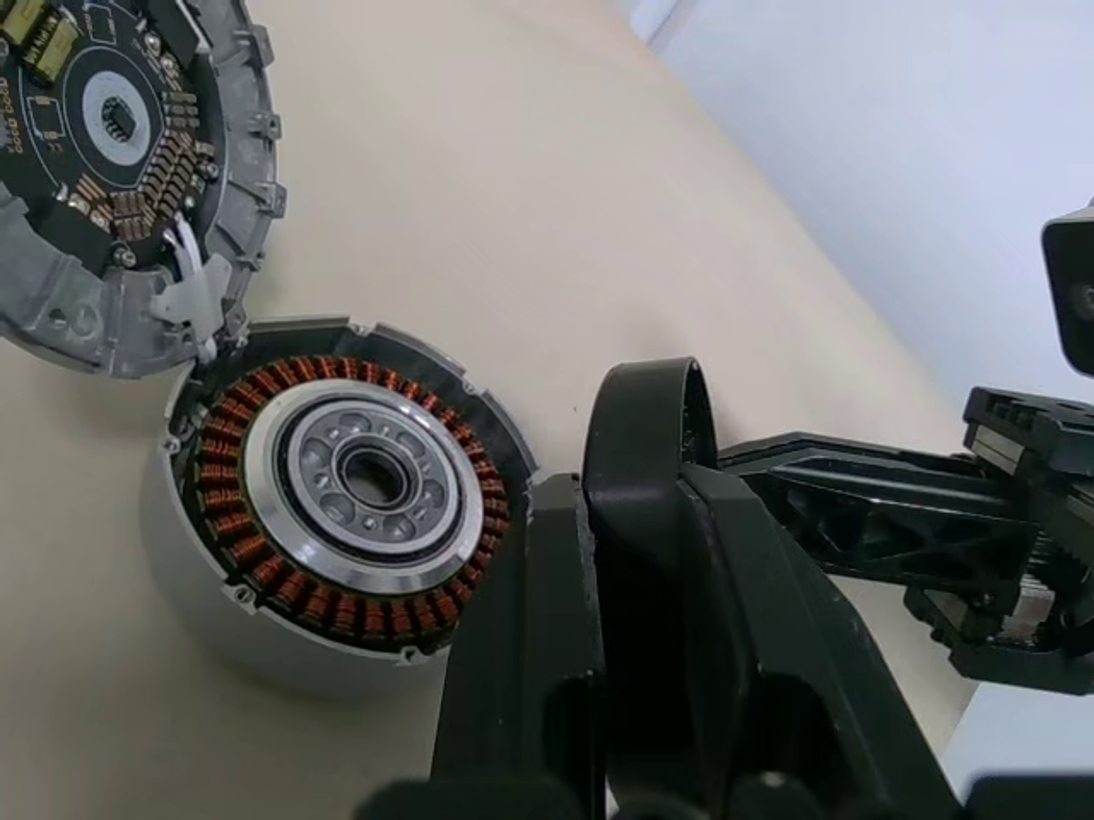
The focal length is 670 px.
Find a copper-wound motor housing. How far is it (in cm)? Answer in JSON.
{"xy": [335, 486], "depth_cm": 14.7}
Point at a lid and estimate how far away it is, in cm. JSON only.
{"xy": [142, 195], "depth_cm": 12.2}
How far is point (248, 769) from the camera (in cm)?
12.4
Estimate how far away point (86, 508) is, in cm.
13.3
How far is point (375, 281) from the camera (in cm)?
22.4
